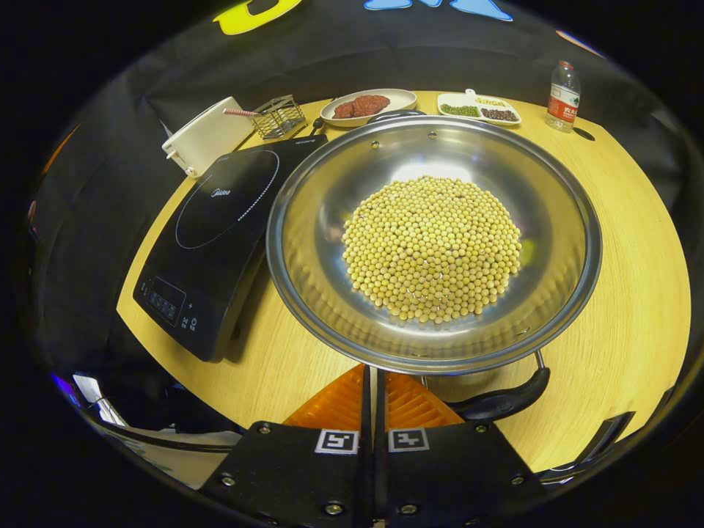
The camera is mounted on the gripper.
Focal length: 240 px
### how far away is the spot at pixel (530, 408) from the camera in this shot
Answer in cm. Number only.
11.7

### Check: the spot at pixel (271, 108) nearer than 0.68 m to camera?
Yes.

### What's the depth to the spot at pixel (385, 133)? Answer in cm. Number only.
19.8

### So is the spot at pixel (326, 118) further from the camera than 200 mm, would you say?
Yes.

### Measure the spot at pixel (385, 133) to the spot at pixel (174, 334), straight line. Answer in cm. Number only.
32.7

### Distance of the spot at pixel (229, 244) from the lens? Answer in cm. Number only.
23.5

